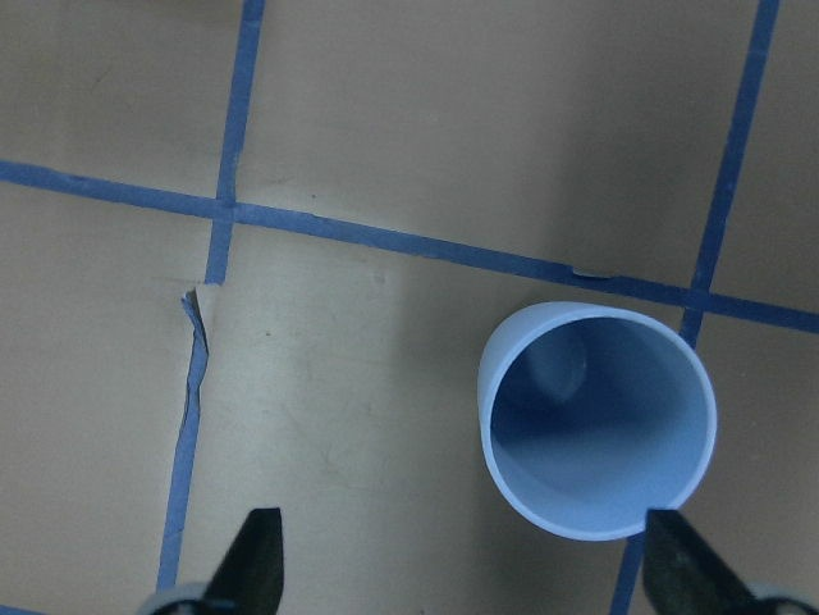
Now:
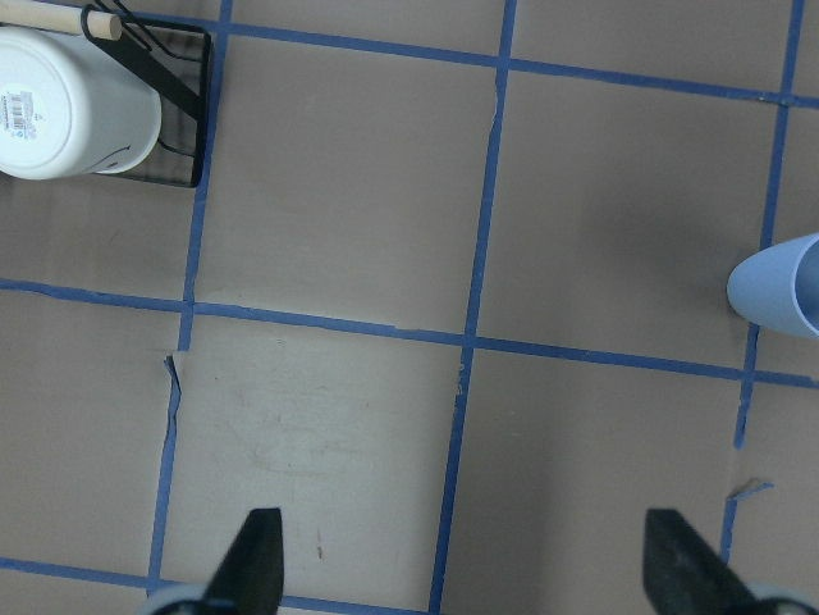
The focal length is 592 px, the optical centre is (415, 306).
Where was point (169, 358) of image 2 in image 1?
[191, 295]
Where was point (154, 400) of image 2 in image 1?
[163, 362]
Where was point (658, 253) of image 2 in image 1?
out of view
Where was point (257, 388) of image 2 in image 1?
[335, 355]
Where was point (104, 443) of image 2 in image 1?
[81, 426]
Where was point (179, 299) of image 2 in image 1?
[211, 195]
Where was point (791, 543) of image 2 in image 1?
out of view
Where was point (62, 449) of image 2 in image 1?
[13, 429]
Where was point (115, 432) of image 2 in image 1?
[100, 409]
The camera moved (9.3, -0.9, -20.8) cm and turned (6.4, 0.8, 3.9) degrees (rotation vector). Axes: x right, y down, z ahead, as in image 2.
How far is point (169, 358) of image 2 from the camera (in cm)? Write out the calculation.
Match in image 1: (191, 295)
Lens distortion: small
With the camera's turn undone = (191, 295) rotated by (-6.4, -0.8, -3.9) degrees = (182, 377)
Parallax in y = 377 − 358 = 19 px
Pixels from centre = 377 − 306 = 71 px
Depth = (focal length × move down − pixels from centre × move ahead) ÷ parallax = (592 × (-0.9) − 71 × (-20.8)) ÷ 19 = (-532.8 − (-1476.8)) ÷ 19 = 944 ÷ 19 = 49.7 cm
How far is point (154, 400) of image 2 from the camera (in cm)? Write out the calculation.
Match in image 1: (163, 362)
Lens distortion: small
With the camera's turn undone = (163, 362) rotated by (-6.4, -0.8, -3.9) degrees = (155, 448)
Parallax in y = 448 − 400 = 48 px
Pixels from centre = 448 − 306 = 142 px
Depth = (focal length × move down − pixels from centre × move ahead) ÷ parallax = (592 × (-0.9) − 142 × (-20.8)) ÷ 48 = (-532.8 − (-2953.6)) ÷ 48 = 2420.8 ÷ 48 = 50.4 cm
